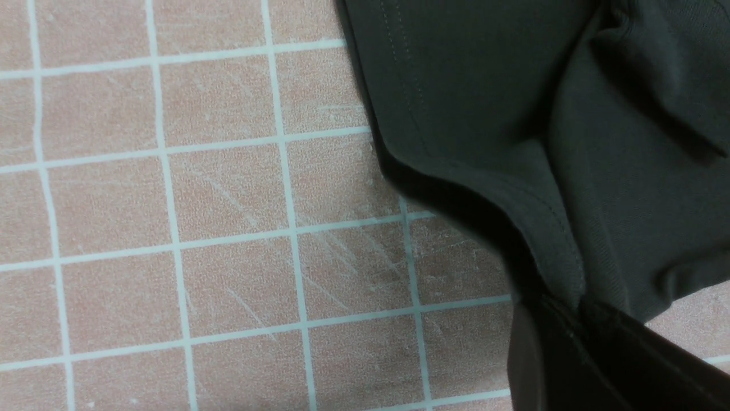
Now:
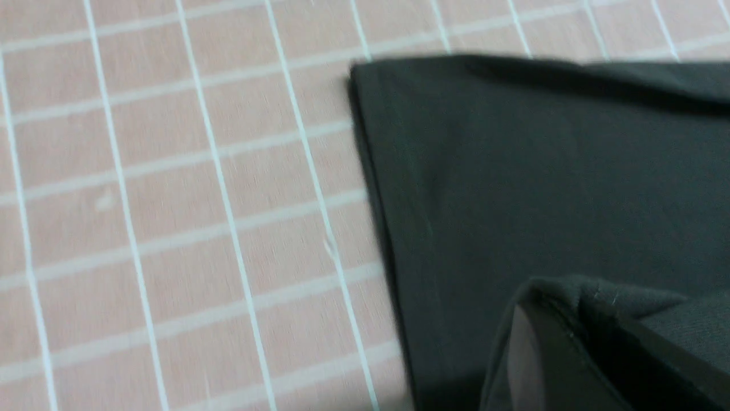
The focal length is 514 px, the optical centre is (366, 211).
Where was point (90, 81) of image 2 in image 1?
out of view
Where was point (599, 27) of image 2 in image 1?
out of view
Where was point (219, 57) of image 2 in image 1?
out of view
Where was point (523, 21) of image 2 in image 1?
out of view
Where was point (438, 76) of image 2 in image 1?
out of view
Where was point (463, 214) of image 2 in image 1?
out of view
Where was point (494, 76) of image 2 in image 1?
out of view
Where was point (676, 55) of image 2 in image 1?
out of view
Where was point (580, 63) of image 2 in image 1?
out of view
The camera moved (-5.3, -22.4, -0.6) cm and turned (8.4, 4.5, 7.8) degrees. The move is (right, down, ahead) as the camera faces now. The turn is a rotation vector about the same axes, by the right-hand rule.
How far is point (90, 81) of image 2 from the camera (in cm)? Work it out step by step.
In image 1: out of view, so can't triangulate
Depth ≈ 26.9 cm
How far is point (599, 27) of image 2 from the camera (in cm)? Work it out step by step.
In image 1: out of view, so can't triangulate
Depth ≈ 31.6 cm
